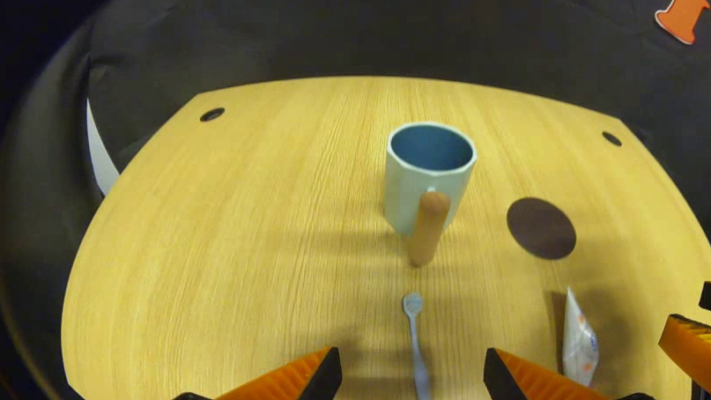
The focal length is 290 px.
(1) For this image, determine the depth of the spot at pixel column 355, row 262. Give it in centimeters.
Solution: Approx. 22.4 cm.
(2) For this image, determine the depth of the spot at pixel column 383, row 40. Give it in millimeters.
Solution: Approx. 393 mm.
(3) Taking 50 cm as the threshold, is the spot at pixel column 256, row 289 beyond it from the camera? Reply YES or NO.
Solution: NO.
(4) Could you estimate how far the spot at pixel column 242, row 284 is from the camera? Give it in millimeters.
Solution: Approx. 215 mm.
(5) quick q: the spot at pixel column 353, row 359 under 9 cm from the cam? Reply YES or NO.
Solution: NO.
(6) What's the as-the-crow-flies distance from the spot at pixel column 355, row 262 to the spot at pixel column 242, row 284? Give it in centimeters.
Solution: Approx. 9.9 cm.
